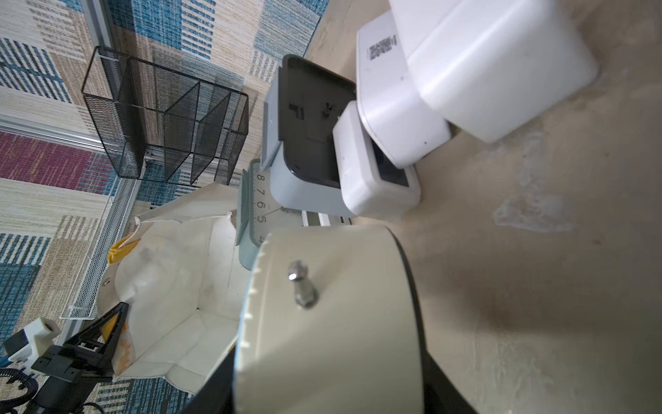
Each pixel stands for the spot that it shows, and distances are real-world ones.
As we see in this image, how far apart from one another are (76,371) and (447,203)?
1.711 feet

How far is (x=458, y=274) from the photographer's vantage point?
5.69 inches

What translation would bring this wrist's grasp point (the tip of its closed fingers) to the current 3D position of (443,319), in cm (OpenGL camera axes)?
(7.4, -1.7, -5.3)

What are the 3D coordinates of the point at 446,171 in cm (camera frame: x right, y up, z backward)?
(8.4, 2.1, -16.3)

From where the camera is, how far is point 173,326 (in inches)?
17.65

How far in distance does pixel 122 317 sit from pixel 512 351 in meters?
0.54

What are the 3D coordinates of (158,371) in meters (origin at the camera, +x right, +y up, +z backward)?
(-0.294, -0.271, -0.405)

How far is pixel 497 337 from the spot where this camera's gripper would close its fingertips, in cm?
9.3

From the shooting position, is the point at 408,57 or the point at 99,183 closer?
the point at 408,57

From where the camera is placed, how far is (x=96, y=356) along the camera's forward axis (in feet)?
1.14

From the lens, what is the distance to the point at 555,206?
109 mm

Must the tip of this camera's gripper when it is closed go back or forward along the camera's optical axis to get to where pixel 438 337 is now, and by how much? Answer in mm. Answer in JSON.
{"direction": "forward", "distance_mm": 54}

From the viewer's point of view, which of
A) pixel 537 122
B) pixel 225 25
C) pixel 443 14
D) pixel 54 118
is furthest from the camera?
pixel 54 118

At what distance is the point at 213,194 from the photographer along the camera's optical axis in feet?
1.42

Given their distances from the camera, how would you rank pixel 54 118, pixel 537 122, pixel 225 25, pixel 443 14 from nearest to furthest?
pixel 443 14 < pixel 537 122 < pixel 225 25 < pixel 54 118

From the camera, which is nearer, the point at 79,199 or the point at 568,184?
the point at 568,184

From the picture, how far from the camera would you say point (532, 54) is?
87 millimetres

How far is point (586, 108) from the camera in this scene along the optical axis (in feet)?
0.35

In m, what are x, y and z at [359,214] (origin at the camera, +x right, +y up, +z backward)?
(0.024, -0.007, -0.174)

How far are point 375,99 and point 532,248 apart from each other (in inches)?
4.23

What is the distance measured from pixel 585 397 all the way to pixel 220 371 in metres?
0.14

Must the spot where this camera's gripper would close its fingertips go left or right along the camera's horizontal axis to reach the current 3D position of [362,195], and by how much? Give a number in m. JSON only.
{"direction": "right", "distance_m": 0.024}

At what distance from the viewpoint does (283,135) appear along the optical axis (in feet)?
0.59

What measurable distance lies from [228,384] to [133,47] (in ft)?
2.39

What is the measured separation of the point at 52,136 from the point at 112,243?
0.37m

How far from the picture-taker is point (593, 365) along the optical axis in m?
0.09

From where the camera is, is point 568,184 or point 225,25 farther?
point 225,25
